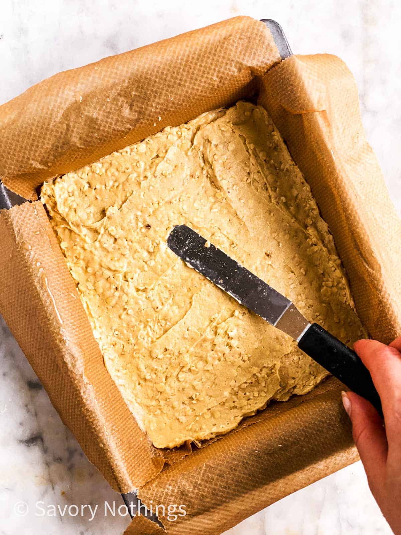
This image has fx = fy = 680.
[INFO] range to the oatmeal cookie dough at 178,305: 51 centimeters
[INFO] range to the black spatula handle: 47 centimeters
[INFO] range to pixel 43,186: 50 centimeters
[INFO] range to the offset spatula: 49 centimeters
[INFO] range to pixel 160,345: 51 centimeters
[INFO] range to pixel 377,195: 50 centimeters
